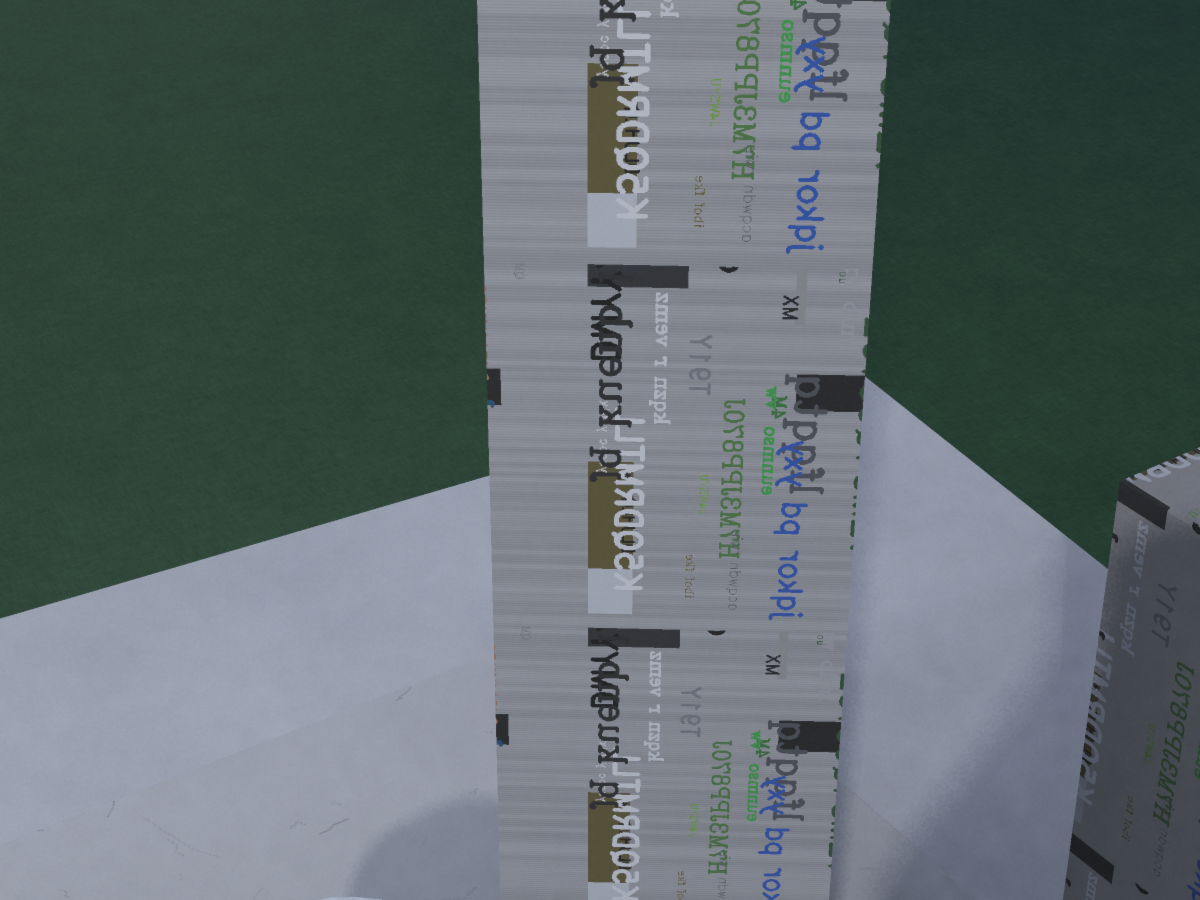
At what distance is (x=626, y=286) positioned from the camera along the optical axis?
0.320 m

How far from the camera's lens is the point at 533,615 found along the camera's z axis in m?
0.349

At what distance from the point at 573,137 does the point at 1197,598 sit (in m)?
0.187

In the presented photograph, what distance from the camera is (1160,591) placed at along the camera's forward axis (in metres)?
0.452

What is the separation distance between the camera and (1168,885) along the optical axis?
47.7 cm

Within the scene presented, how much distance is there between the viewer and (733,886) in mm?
375

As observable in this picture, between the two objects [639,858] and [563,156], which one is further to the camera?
[639,858]

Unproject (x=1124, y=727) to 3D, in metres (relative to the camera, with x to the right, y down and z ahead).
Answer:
(0.100, 0.053, 0.473)

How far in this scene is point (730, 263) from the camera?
1.043 ft

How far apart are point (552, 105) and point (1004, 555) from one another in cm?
43.0

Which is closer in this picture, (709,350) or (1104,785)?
(709,350)

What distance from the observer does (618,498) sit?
0.338 meters

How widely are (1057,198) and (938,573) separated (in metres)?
2.001

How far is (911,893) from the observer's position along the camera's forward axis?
0.591 meters

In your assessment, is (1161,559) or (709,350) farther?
(1161,559)

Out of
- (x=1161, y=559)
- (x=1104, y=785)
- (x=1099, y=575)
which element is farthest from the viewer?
(x=1099, y=575)

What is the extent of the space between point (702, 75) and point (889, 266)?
7.319 feet

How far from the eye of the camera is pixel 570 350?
32.6 cm

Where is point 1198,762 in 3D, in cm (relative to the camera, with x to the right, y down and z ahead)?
(11.1, 5.8, 45.8)

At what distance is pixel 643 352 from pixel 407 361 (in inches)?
80.08

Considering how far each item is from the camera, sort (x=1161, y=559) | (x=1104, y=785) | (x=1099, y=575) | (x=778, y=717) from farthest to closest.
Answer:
(x=1099, y=575) → (x=1104, y=785) → (x=1161, y=559) → (x=778, y=717)

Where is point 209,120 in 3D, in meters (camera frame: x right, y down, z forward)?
(-0.442, -0.373, 2.806)

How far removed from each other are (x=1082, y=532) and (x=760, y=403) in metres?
1.823
